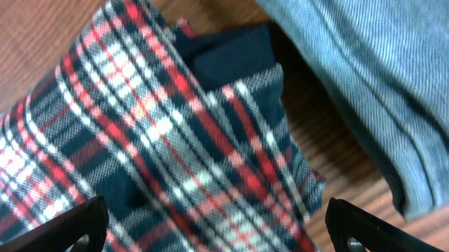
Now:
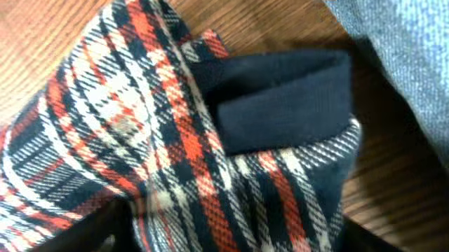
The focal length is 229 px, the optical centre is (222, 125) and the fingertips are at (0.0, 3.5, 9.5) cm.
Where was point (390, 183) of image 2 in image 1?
[301, 112]
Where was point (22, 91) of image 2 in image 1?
[17, 81]
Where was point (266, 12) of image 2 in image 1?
[217, 10]
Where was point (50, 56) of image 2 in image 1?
[42, 48]
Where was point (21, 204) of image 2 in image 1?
[37, 149]
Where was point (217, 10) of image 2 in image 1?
[183, 9]
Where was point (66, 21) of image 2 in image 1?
[55, 18]
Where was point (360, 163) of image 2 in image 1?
[283, 97]
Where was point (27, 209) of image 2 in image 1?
[40, 153]
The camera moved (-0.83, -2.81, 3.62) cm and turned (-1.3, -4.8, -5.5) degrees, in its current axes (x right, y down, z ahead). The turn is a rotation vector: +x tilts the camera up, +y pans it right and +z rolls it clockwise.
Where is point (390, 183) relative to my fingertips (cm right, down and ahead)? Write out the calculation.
In image 1: (301, 112)
Lens distortion: small
Corrected for the turn = (301, 112) rotated by (1.3, 4.8, 5.5) degrees = (324, 115)
Disparity in y = 115 - 183 = -68 px
Pixels from centre = 115 - 125 = -10 px
Depth = (focal length * move down - pixels from centre * move ahead) / disparity = (229 * (-2.81) - (-10) * 3.62) / (-68) = (-643.49 - (-36.2)) / (-68) = -607.29 / (-68) = 8.9 cm
Right of the camera: about 6.7 cm
Down from the camera: about 2.3 cm
Offset = (right, down, depth) - fingertips = (6.7, 2.3, 8.9) - (0.0, 3.5, 9.5) = (6.7, -1.2, -0.6) cm
If I closed now, would that point be between the fingertips? no
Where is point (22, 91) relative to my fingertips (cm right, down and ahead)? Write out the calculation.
In image 1: (17, 81)
Lens distortion: small
Corrected for the turn = (17, 81) rotated by (1.3, 4.8, 5.5) degrees = (53, 61)
Disparity in x = 53 - 22 = 31 px
Pixels from centre = 53 - 222 = -169 px
Depth = (focal length * move right - pixels from centre * move ahead) / disparity = (229 * (-0.83) - (-169) * 3.62) / 31 = (-190.07 - (-611.78)) / 31 = 421.71 / 31 = 13.6 cm
Right of the camera: about -12.1 cm
Down from the camera: about -2.0 cm
Offset = (right, down, depth) - fingertips = (-12.1, -2.0, 13.6) - (0.0, 3.5, 9.5) = (-12.1, -5.5, 4.1) cm
If I closed now, would that point be between the fingertips? no
